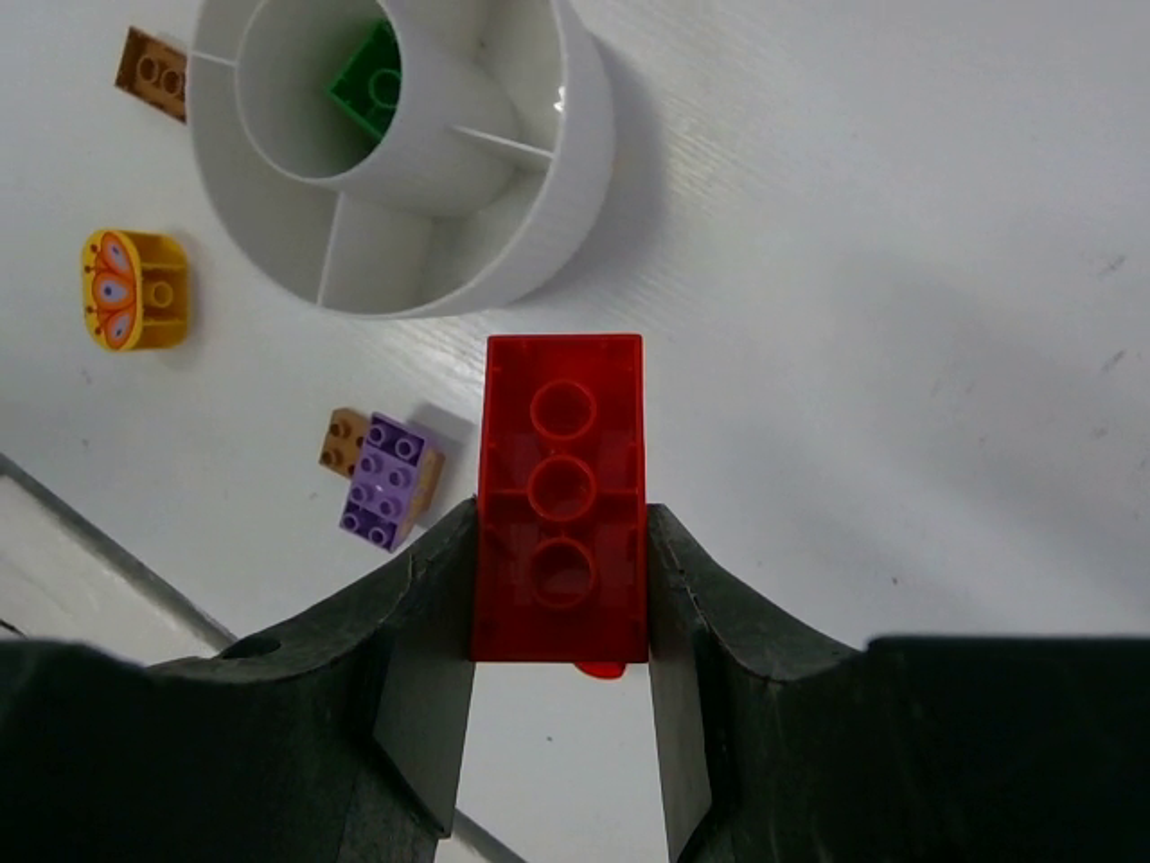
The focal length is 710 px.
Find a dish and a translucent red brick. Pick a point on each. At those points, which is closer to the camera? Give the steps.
Dish: at (575, 162), depth ≈ 24.1 cm
Translucent red brick: at (561, 495), depth ≈ 13.4 cm
Depths: 13.4 < 24.1
Closer to the camera: translucent red brick
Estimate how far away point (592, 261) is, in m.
0.323
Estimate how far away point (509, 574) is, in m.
0.130
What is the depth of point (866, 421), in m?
0.302
